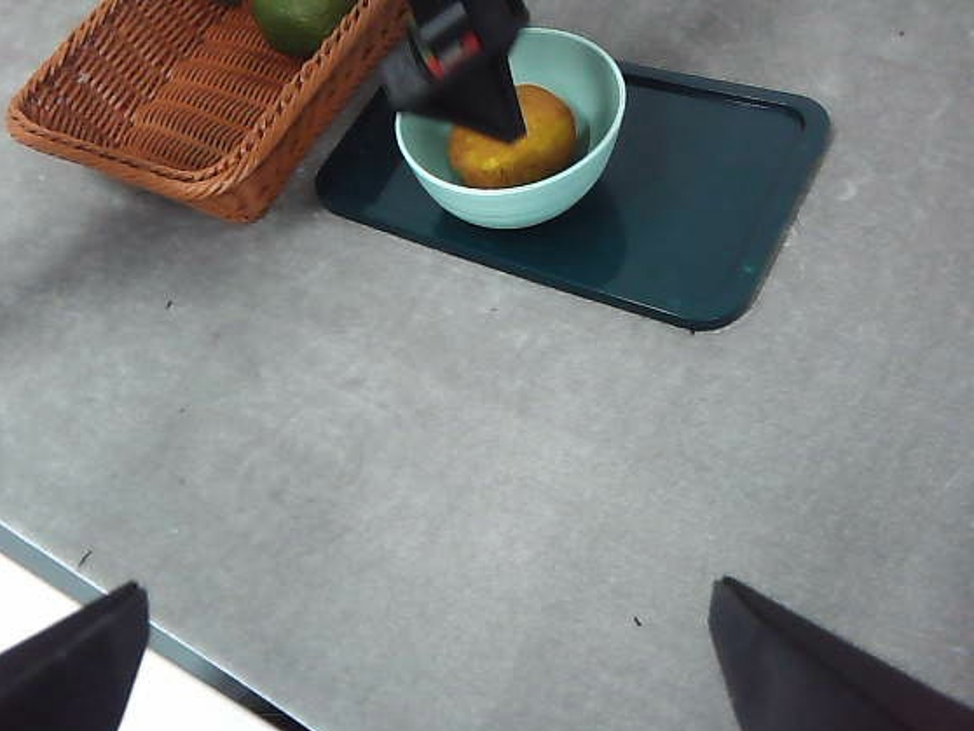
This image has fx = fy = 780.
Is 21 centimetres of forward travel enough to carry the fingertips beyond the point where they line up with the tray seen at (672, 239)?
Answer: no
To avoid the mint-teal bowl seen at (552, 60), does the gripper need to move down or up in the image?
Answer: down
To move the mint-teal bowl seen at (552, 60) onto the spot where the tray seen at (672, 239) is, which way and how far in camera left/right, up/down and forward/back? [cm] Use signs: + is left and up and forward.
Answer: (-6.2, -10.2, -1.5)
